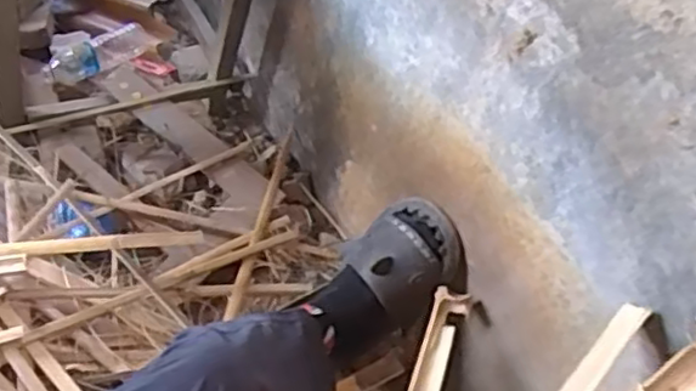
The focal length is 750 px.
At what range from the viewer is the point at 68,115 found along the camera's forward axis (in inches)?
48.88

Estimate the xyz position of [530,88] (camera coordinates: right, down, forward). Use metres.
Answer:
(0.190, -0.117, 0.851)

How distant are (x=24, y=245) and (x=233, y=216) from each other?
34.5cm

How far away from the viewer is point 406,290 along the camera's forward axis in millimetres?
1044

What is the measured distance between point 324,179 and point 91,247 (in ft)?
1.41

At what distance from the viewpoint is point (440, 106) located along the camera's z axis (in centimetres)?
98.4

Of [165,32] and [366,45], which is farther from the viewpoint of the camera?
[165,32]

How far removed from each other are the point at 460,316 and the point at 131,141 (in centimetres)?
64.7

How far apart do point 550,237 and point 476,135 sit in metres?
0.14

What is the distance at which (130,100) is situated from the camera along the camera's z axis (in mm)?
1249

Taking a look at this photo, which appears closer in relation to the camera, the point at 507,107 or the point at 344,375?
the point at 507,107

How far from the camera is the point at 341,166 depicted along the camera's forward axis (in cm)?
122.6

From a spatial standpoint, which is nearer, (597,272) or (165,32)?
(597,272)

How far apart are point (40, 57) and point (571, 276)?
3.376 feet

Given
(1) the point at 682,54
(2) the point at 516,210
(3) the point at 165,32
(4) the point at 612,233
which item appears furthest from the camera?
(3) the point at 165,32

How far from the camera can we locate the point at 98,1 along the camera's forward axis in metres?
1.44

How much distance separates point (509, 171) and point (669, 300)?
21.0 centimetres

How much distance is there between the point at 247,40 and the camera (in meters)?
1.35

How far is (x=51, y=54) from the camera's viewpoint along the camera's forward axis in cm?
137.2

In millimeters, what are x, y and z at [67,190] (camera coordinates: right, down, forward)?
(-427, -6, 1097)

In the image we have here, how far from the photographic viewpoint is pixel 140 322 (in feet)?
3.47

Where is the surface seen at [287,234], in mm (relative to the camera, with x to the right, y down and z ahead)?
(-99, 62, 1202)

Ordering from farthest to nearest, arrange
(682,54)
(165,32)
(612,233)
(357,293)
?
(165,32) > (357,293) > (612,233) > (682,54)
